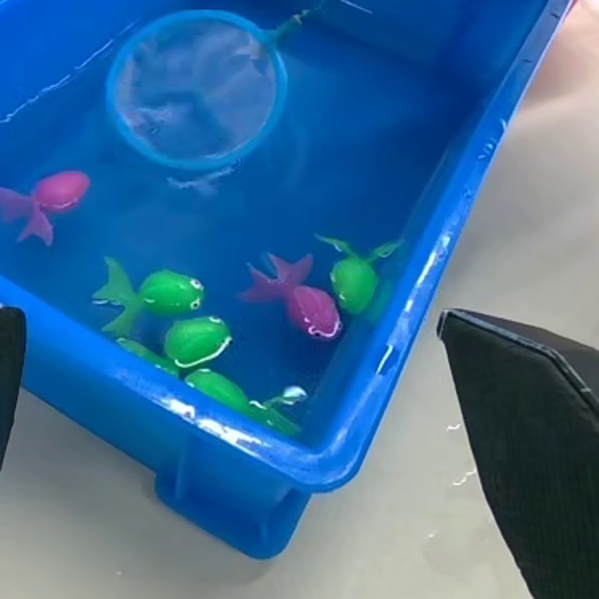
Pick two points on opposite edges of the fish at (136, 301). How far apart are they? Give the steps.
Physical size ≈ 3.5 cm
Edge pixels: (95, 293), (190, 312)
Apparent size = √((190 - 95)² + (312 - 293)²) = 97 px
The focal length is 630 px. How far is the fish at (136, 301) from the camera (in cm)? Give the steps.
Depth = focal length · physical size / apparent size = 630 · 3.5 / 97 = 22.7 cm
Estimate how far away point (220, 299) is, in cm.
23.3
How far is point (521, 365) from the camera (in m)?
0.078
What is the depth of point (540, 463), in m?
0.074
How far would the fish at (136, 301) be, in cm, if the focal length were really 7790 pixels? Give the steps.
Depth = focal length · physical size / apparent size = 7790 · 3.5 / 97 = 281.1 cm
